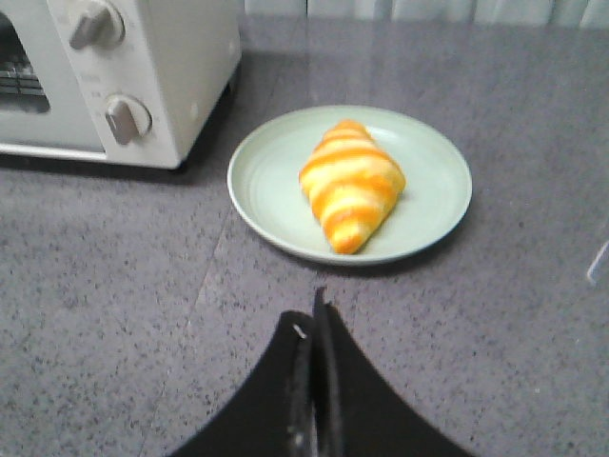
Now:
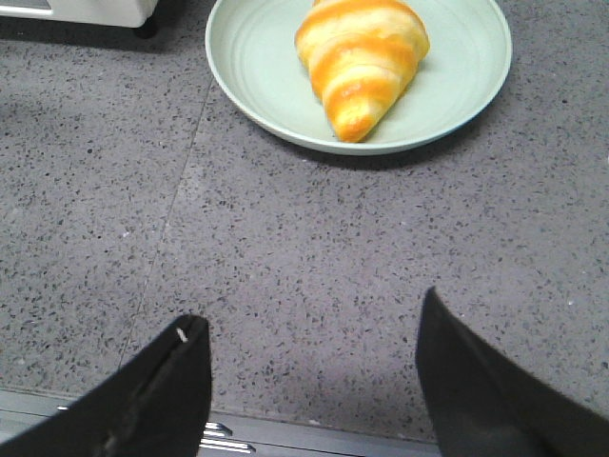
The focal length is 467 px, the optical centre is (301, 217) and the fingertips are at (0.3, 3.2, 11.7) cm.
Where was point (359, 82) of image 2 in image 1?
[350, 209]
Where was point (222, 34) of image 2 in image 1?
[240, 172]
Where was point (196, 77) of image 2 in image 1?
[218, 204]
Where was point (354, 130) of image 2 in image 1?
[347, 246]
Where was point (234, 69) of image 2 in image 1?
[249, 198]
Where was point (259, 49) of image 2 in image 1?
[269, 183]
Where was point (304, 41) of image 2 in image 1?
[306, 179]
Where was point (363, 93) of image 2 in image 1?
[353, 217]
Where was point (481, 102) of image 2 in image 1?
[450, 223]
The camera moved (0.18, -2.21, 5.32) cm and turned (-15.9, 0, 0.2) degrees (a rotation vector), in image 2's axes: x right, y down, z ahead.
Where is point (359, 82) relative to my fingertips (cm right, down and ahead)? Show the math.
Match in image 1: (350, 209)
Lens distortion: small
Corrected for the turn = (350, 209) rotated by (15.9, 0, -0.2) degrees = (352, 75)
Parallax in x = 352 - 359 = -7 px, too small to triangulate
Depth by eye: about 27.2 cm
Right of the camera = (x - centre x) * depth / focal length = (359 - 301) * 27.2 / 467 = 3.4 cm
Down from the camera = (y - centre y) * depth / focal length = (82 - 217) * 27.2 / 467 = -7.9 cm
From the fingertips = (right, down, depth) - fingertips = (3.4, -7.9, 27.2) - (0.3, 3.2, 11.7) = (3.1, -11.1, 15.5) cm
Between the fingers? no
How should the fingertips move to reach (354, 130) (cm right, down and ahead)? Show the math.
Match in image 1: (347, 246)
Lens distortion: small, but the shift is too small to rely on once the turn is undone
Depth by eye: about 27.4 cm
Right of the camera = (x - centre x) * depth / focal length = (354 - 301) * 27.4 / 467 = 3.1 cm
Down from the camera = (y - centre y) * depth / focal length = (130 - 217) * 27.4 / 467 = -5.1 cm
From the fingertips = (right, down, depth) - fingertips = (3.1, -5.1, 27.4) - (0.3, 3.2, 11.7) = (2.8, -8.3, 15.7) cm
Between the fingers? no
